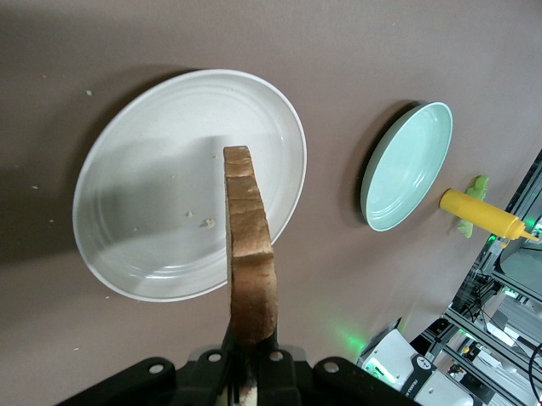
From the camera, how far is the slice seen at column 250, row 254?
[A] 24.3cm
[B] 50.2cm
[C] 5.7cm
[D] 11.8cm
[D] 11.8cm
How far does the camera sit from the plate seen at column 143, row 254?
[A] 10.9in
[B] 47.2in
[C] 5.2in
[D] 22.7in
[A] 10.9in
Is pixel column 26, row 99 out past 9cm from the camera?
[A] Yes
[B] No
[A] Yes
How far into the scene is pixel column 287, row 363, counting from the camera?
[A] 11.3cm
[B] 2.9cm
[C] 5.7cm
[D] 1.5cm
[A] 11.3cm
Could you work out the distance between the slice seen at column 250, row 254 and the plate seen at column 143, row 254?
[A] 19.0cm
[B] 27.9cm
[A] 19.0cm
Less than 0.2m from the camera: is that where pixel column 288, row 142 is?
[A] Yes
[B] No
[B] No
